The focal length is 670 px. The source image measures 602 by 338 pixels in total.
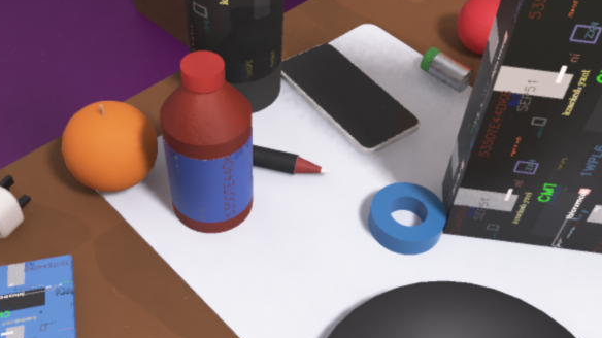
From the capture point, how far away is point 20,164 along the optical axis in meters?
0.603

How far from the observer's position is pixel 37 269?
0.520 metres

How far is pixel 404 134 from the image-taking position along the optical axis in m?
0.641

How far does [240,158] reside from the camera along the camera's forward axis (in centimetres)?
50.9

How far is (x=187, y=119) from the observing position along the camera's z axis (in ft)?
1.573

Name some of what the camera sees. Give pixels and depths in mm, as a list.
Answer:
- phone (348,99): 667 mm
- bottle (208,146): 483 mm
- battery (446,69): 685 mm

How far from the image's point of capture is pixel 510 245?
56.5 centimetres

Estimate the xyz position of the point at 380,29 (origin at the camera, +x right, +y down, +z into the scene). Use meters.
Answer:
(0.090, -0.157, 0.761)

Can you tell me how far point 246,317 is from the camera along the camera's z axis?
0.507 m

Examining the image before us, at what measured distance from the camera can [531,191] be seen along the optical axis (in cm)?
51.7
